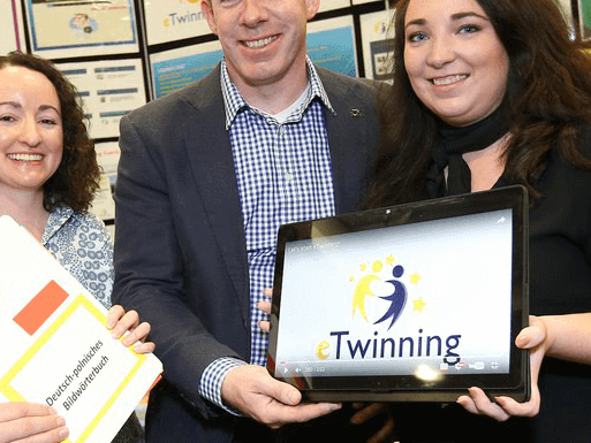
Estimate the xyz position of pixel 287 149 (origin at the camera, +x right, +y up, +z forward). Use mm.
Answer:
(-21, 172, 1876)

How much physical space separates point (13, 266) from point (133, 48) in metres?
2.96

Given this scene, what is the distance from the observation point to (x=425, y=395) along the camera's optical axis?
1.30 m

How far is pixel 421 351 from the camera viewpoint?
4.35ft

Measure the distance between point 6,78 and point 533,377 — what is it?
1.56 metres

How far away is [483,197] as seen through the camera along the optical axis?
133 centimetres

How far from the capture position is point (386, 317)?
1.38 metres

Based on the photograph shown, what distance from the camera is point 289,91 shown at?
1.90m

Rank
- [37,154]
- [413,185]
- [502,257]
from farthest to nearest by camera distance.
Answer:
[37,154] → [413,185] → [502,257]

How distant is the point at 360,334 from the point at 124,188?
29.6 inches

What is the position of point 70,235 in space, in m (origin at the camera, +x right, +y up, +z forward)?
(-0.61, -0.04, 2.09)

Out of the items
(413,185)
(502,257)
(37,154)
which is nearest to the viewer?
(502,257)

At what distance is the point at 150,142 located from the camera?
1838 millimetres

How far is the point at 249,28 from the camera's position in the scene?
72.2 inches

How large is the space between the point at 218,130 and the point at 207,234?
25 centimetres

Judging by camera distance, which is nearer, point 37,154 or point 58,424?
point 58,424

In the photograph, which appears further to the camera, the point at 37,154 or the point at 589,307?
the point at 37,154

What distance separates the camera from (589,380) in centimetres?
144

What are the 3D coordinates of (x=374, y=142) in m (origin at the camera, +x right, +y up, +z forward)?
(0.18, 0.19, 1.89)

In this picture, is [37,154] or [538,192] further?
[37,154]

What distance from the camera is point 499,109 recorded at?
1599 mm

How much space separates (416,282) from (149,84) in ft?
10.7

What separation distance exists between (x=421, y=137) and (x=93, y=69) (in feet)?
9.58
